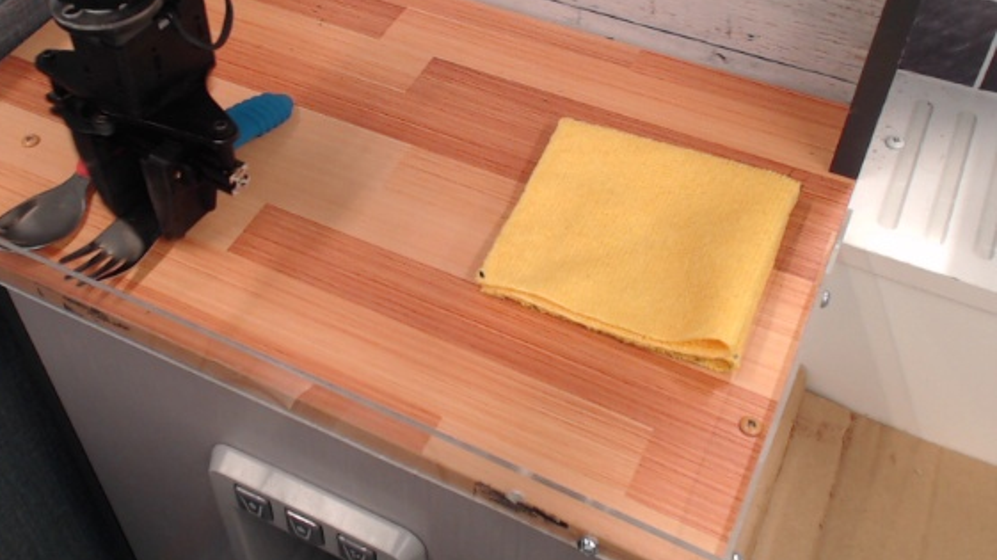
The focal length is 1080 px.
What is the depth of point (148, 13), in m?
0.388
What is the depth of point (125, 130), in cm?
43.6
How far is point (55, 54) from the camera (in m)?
0.444
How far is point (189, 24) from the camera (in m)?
0.419
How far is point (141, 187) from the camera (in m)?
0.478
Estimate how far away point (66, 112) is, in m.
0.439
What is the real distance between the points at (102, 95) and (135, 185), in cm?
6.8
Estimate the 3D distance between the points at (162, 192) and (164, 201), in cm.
0.5
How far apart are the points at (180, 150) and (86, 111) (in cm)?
4.9
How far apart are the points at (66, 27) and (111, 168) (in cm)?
8.7
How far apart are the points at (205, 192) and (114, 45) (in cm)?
8.9
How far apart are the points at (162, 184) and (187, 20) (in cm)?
6.5
